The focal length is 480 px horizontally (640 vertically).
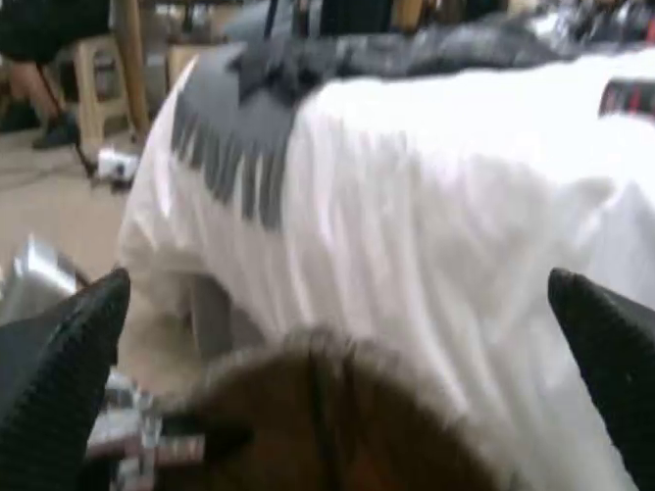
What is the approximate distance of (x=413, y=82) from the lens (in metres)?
0.563

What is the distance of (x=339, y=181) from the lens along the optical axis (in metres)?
0.518

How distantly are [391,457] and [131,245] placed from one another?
2.979 ft

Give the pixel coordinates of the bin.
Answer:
(334, 485)

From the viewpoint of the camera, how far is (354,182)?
0.501 m

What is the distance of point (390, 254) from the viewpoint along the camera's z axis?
0.451 metres

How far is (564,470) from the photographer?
1.056 ft

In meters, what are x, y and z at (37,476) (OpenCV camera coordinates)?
(-0.050, 0.030, 0.077)

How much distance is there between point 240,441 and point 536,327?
21.3 centimetres

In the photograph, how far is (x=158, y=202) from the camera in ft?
3.096

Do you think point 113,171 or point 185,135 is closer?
point 185,135

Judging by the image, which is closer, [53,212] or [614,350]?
[614,350]

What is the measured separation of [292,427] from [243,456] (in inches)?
1.43

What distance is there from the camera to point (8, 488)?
0.229 ft

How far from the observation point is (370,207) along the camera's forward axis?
18.80 inches

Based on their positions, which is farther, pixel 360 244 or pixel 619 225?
pixel 360 244

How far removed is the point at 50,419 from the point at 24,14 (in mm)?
2757

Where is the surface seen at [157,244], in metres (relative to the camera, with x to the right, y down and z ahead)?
(-0.348, -0.002, 0.954)
